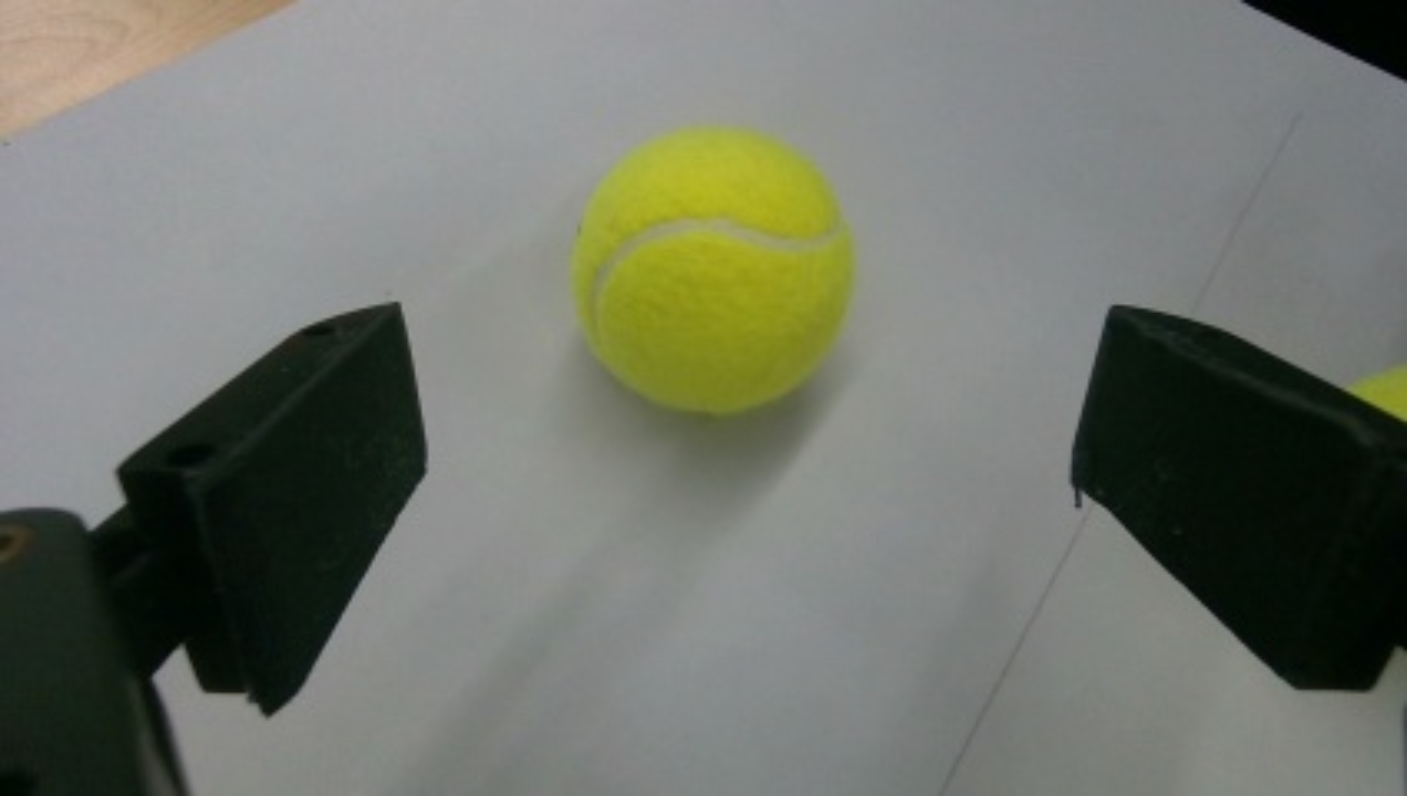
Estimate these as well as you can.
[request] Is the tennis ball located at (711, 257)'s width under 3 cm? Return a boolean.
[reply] false
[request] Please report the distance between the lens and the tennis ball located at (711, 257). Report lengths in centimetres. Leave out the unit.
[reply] 14.1
